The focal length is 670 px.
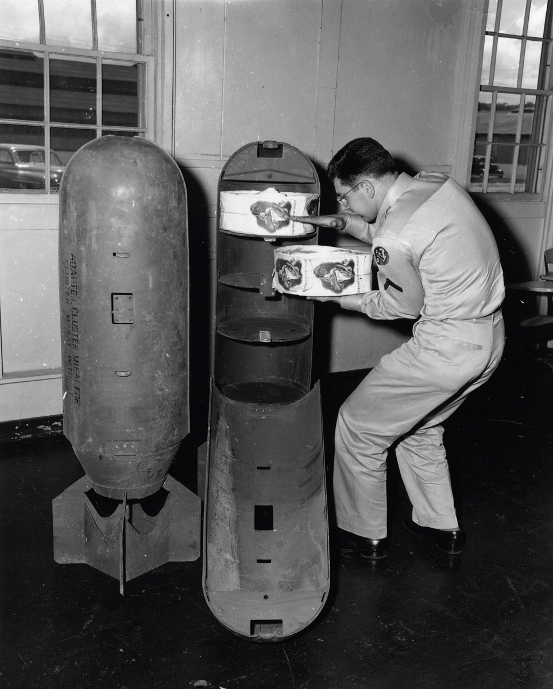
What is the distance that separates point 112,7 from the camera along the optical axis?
148 inches

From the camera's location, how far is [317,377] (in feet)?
15.8

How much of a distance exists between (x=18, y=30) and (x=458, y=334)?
2.85 metres

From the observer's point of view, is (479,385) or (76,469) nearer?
(479,385)

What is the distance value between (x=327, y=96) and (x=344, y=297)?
6.99 feet

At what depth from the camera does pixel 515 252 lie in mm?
5746

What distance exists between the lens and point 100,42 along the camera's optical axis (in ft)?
12.4

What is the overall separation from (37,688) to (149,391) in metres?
1.03

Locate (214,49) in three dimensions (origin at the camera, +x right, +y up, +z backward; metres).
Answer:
(-0.36, 1.72, -3.91)

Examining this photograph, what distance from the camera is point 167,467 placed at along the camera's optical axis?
9.05 ft

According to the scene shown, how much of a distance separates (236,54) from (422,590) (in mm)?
3113

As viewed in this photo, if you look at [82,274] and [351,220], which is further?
[351,220]

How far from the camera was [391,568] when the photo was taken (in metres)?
2.77

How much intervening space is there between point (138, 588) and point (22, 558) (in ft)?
1.73

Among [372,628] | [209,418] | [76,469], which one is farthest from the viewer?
[76,469]

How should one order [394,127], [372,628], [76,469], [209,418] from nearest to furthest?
[372,628], [209,418], [76,469], [394,127]

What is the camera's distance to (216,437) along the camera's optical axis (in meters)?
2.90

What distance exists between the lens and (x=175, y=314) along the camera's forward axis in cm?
258

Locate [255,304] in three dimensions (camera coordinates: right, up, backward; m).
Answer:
(-0.11, 0.20, -3.34)

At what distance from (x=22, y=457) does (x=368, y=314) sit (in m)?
2.09

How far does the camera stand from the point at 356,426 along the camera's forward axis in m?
2.68

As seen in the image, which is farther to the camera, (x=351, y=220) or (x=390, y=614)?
(x=351, y=220)

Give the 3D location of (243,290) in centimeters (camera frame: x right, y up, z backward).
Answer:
(-16, 27, -332)
